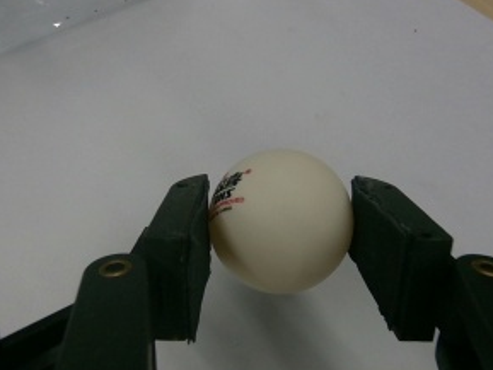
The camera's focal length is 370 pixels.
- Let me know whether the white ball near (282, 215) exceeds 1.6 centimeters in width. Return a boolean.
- true
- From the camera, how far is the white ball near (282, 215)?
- approximately 7.4 centimeters
